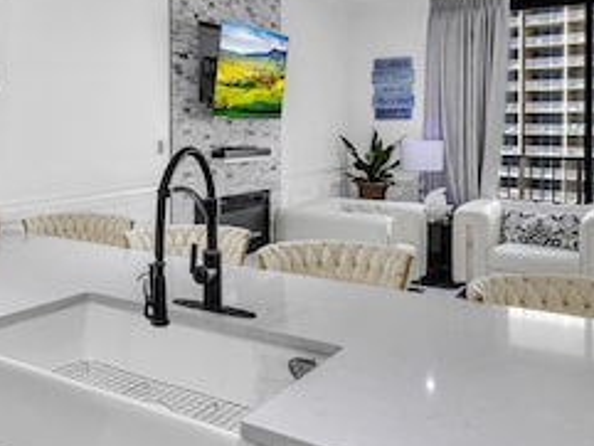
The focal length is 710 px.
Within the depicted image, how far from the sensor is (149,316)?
1.82m

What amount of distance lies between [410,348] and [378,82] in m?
5.65

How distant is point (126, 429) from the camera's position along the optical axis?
134 centimetres

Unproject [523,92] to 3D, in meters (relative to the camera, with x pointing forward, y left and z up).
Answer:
(6.97, -1.96, 1.23)

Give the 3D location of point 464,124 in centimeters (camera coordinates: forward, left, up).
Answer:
(674, -141, 91)

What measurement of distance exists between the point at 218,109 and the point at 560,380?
345cm

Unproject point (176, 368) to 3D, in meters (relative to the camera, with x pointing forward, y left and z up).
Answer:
(1.86, 0.32, -0.37)

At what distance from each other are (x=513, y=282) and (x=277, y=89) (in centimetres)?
332

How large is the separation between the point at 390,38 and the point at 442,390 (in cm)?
594

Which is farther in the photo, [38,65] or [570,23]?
[570,23]

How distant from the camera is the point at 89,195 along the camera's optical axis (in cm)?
375

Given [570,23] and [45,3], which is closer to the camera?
[45,3]

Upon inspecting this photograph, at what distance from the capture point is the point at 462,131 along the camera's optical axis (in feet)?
22.1

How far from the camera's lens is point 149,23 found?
13.4 ft

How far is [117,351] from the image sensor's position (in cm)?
196

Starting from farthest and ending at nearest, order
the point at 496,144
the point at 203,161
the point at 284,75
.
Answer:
the point at 496,144 > the point at 284,75 > the point at 203,161

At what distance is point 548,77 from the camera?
688cm

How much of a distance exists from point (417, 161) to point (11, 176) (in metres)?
4.21

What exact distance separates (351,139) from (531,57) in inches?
67.6

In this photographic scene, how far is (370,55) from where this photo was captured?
7.09 metres

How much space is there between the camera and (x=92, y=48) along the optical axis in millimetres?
3655

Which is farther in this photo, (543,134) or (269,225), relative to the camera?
(543,134)

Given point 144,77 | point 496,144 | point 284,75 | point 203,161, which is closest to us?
point 203,161
